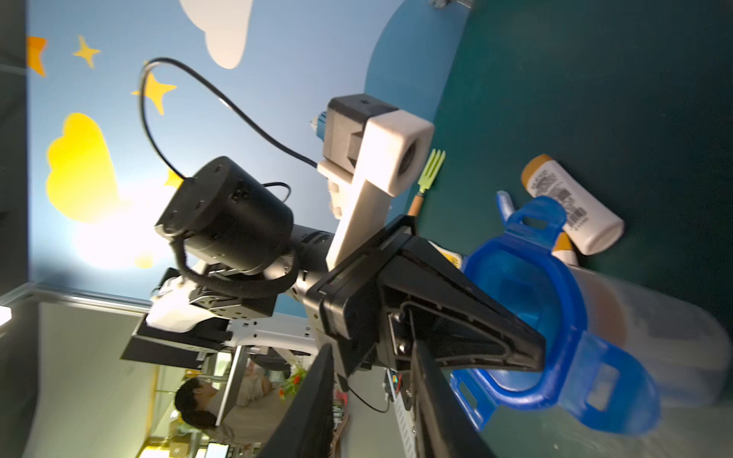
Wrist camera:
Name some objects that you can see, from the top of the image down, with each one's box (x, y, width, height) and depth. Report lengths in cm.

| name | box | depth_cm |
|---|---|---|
| green fork with orange handle | [408, 149, 38, 67] | 59.8 |
| white bottle with orange cap | [521, 154, 103, 101] | 22.5 |

